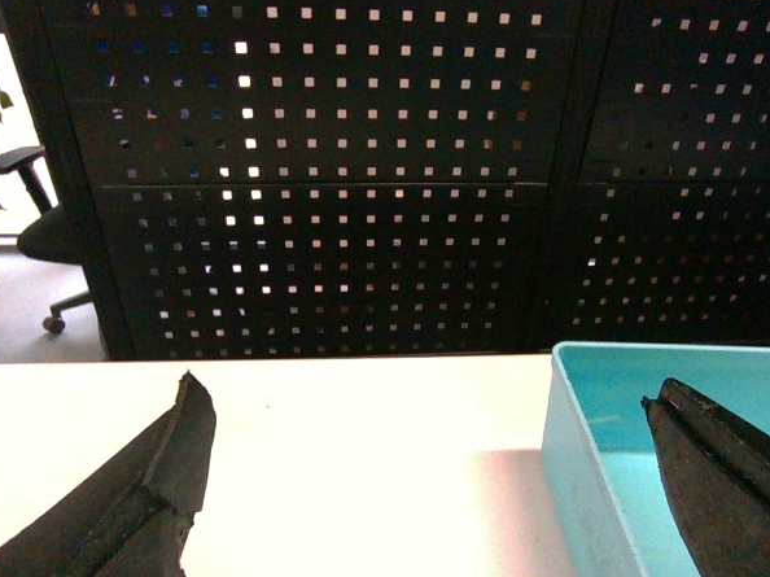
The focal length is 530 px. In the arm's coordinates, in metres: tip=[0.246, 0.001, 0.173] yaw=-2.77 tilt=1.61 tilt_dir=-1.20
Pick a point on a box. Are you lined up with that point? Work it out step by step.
Box: pixel (624, 541)
Going straight down, the gripper lands: below the picture
Error right in the picture ≈ 0.103 m
Error up in the picture ≈ 0.080 m
Picture right, in the arm's axes = (cos(yaw), sin(yaw)) = (cos(-2.77), sin(-2.77)) = (-0.932, -0.363)
Picture up, in the arm's axes = (-sin(yaw), cos(yaw)) = (0.363, -0.932)
Move = error right × picture right + error up × picture up = 0.103 × (-0.932, -0.363) + 0.080 × (0.363, -0.932) = (-0.067, -0.112) m
New position = tip + move = (0.246, 0.001) + (-0.067, -0.112) = (0.179, -0.111) m
Distance to move = √((-0.067)² + (-0.112)²) = 0.131 m
Lined up (within 0.02 m)? 0.131 ≥ 0.02, so no
